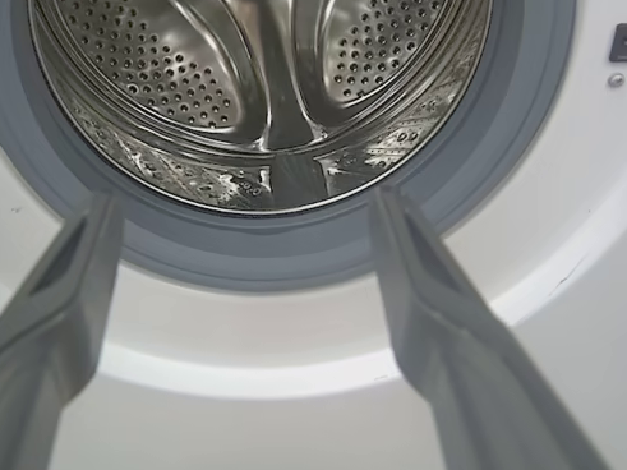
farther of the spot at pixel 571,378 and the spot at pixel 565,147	the spot at pixel 571,378
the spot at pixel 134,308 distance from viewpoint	17 inches
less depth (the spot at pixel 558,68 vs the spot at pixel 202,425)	the spot at pixel 558,68
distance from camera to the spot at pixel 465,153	16 inches
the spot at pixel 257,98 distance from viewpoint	31 inches
